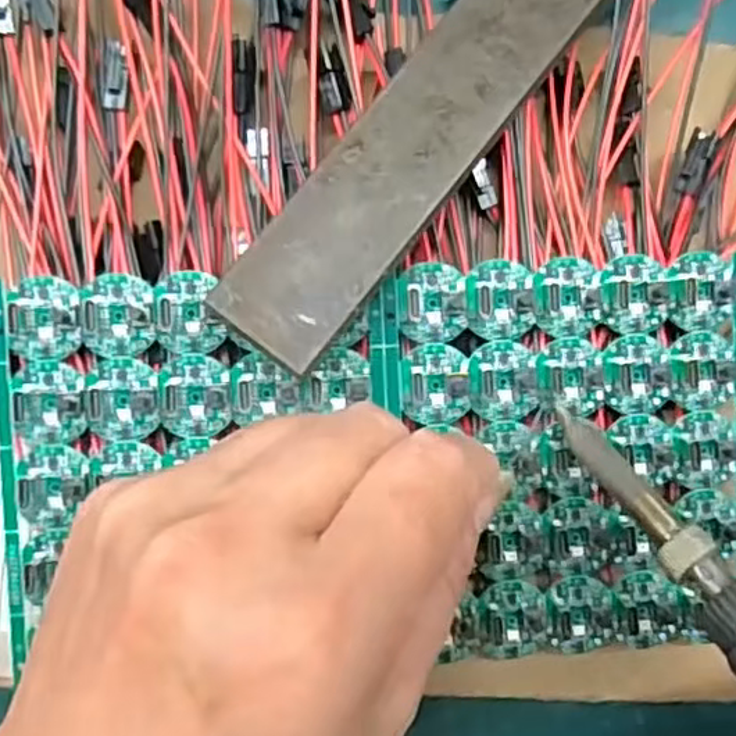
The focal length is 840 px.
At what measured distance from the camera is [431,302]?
8.82 inches

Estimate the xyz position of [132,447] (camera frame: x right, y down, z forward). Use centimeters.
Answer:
(-6.1, 2.1, 22.4)

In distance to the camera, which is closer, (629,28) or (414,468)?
(414,468)

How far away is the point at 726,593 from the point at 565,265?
0.092 m

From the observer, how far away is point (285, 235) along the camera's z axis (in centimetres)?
20.3

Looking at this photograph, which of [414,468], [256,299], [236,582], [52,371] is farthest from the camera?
[52,371]

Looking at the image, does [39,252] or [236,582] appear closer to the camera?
[236,582]

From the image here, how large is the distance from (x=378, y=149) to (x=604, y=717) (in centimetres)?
17.5

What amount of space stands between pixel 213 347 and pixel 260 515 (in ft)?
0.277

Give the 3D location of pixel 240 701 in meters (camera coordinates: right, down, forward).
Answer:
(-0.020, 0.053, 0.137)

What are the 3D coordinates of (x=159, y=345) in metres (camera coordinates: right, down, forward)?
(-0.054, -0.006, 0.223)

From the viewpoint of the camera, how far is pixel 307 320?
20.0 cm

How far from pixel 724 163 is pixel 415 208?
0.320 feet

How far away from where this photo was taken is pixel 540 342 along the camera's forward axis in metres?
0.226

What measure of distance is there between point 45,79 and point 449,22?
107 mm

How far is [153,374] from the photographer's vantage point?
0.734 feet

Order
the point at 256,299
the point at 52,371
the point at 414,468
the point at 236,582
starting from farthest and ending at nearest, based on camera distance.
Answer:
the point at 52,371, the point at 256,299, the point at 414,468, the point at 236,582

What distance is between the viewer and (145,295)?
222 mm

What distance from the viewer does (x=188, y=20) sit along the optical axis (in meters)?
0.227

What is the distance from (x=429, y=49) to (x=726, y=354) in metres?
0.116

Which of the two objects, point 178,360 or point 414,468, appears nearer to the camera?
point 414,468

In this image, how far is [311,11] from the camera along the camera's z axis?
0.731ft

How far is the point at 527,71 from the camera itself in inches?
8.38
